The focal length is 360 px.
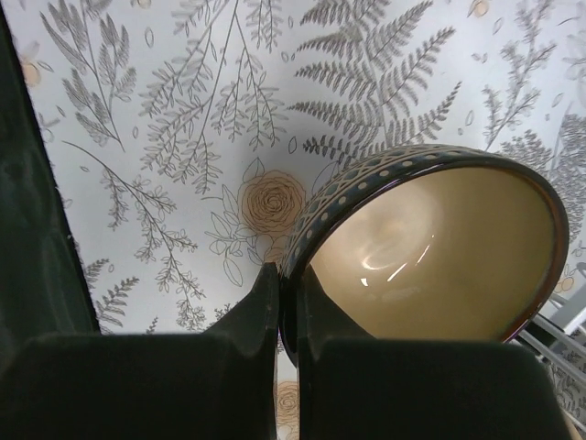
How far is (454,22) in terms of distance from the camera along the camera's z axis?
0.20 metres

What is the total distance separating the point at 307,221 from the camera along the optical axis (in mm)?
122

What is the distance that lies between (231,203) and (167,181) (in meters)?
0.04

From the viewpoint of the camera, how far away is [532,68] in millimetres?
212

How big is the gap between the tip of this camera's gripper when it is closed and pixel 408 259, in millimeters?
64

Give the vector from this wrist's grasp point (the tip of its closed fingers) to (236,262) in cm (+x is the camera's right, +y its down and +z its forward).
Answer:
(-3.3, 0.4, 6.9)

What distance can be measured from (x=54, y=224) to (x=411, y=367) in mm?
216

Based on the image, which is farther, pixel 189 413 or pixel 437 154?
pixel 437 154

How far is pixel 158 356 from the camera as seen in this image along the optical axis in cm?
3.3

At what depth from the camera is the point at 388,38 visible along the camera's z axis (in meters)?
0.20

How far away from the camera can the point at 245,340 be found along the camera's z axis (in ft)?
0.23

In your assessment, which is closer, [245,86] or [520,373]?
[520,373]

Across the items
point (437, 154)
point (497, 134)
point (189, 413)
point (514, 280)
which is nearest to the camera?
point (189, 413)

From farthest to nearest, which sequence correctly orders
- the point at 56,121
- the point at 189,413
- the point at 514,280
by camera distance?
the point at 56,121
the point at 514,280
the point at 189,413

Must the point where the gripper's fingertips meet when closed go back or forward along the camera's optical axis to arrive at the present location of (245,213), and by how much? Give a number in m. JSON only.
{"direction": "forward", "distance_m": 0.061}

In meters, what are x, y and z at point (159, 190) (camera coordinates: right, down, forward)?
(-0.074, -0.019, 0.199)

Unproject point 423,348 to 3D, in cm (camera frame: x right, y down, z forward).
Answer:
(1.2, 1.1, 3.3)

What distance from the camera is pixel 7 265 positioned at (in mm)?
197

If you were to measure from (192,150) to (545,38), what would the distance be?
8.42 inches

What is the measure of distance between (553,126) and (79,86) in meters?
0.28

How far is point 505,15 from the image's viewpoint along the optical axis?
0.659 ft

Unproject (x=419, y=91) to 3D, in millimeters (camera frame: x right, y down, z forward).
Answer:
(73, -76, 206)

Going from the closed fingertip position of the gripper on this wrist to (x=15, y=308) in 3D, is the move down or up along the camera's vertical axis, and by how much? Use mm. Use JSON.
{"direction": "down", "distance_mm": 29}

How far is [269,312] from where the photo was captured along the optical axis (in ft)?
0.30

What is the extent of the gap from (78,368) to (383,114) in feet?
0.67

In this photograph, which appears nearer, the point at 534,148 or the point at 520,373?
the point at 520,373

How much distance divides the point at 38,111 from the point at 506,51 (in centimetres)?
25.7
